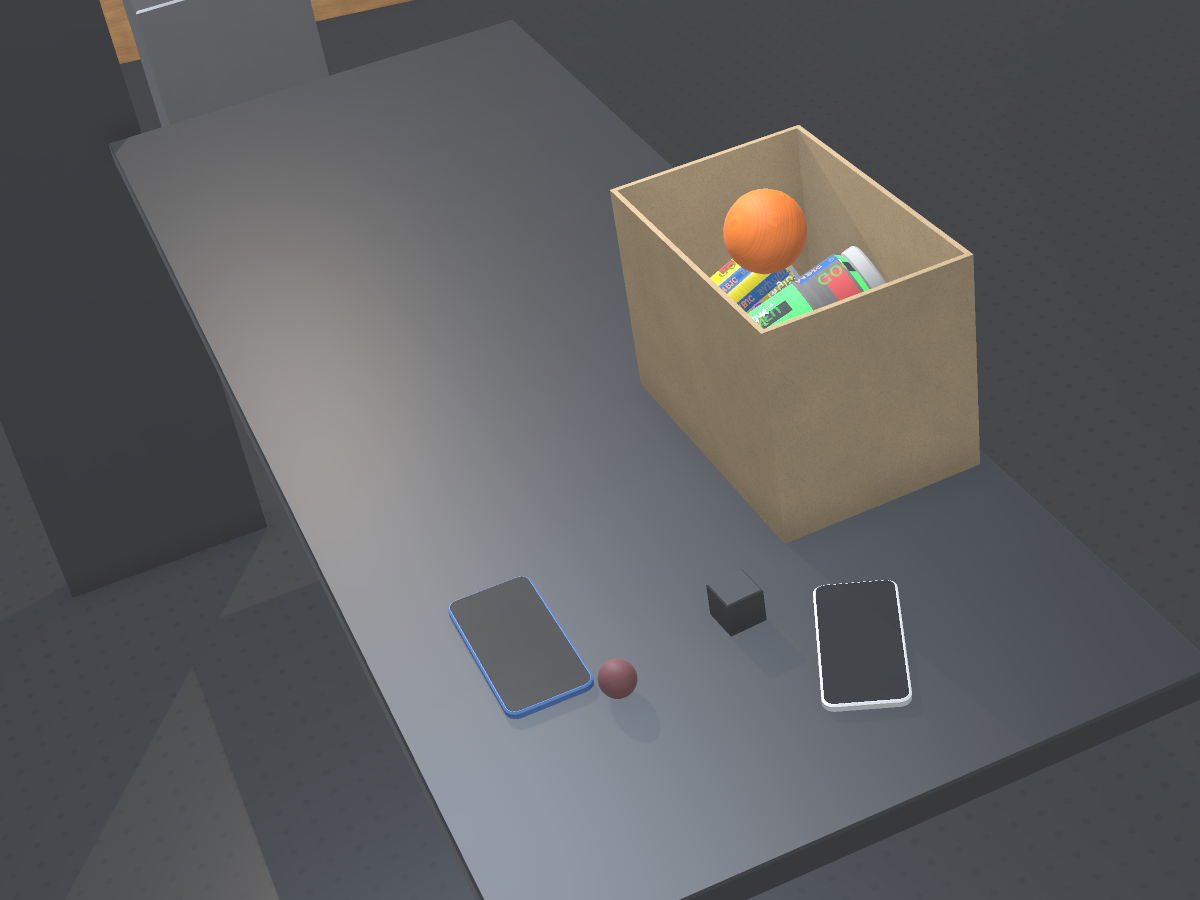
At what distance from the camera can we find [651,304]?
68.98 inches

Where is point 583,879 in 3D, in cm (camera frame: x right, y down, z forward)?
(-1.2, 31.3, 137.1)

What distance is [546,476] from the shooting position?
1.77 metres

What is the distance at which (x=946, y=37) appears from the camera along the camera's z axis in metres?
4.02

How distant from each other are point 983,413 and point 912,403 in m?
1.35

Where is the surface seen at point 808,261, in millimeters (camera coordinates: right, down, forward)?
(208, -188, 1877)

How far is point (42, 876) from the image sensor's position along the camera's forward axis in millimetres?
2428

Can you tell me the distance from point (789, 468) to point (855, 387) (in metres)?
0.09

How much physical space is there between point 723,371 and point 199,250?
85.6cm

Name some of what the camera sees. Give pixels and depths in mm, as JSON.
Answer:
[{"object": "phone", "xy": [861, 646], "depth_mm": 1513}, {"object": "ball", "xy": [617, 678], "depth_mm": 1497}]

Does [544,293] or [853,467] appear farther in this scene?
[544,293]

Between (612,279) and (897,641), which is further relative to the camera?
(612,279)

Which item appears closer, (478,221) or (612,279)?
(612,279)

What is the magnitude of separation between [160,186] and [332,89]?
29.7 cm

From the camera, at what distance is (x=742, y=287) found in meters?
1.73

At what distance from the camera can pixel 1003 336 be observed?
3.09 m

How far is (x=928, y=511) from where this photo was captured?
5.415 feet

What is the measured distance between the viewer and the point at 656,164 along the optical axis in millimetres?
2243
